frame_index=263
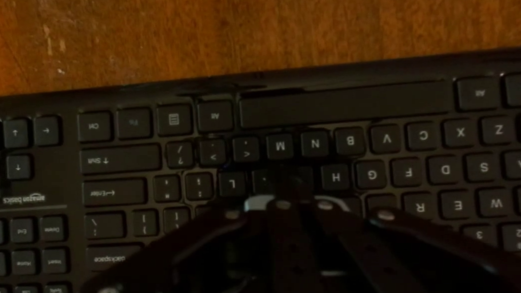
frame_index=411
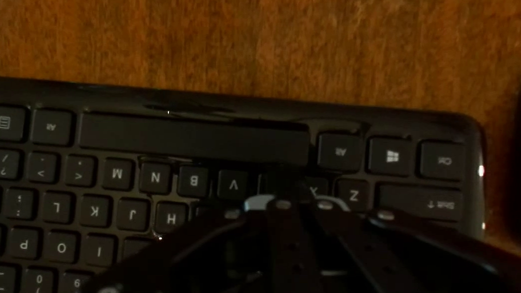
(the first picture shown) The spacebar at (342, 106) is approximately two centimetres in width.
